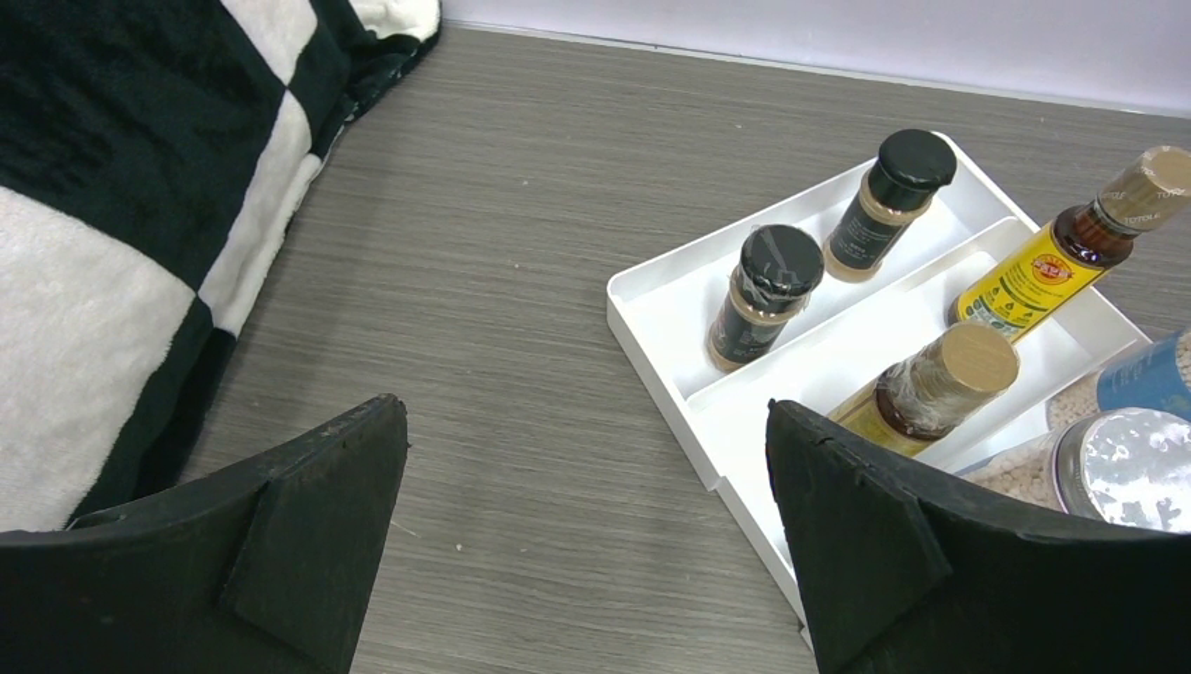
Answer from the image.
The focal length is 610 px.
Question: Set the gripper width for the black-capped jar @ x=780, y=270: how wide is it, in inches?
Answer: 1.4 in

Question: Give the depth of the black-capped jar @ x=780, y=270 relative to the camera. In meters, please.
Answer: 0.292 m

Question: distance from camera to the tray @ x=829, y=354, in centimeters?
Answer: 38.6 cm

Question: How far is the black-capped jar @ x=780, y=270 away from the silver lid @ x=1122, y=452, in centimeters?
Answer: 14.6 cm

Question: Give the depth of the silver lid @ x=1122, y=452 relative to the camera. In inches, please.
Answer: 8.2 in

